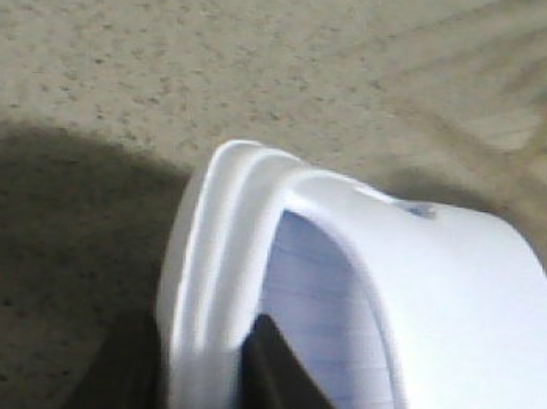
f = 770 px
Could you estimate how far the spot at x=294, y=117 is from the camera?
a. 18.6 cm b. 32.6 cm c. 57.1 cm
b
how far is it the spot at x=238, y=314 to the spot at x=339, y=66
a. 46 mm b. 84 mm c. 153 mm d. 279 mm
d
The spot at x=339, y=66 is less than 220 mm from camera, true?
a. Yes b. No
b
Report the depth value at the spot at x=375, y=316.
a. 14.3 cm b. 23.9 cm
a
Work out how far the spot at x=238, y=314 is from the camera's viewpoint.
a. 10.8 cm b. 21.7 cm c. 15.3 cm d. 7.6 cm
a
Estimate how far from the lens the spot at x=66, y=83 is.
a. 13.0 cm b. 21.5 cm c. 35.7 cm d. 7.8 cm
b
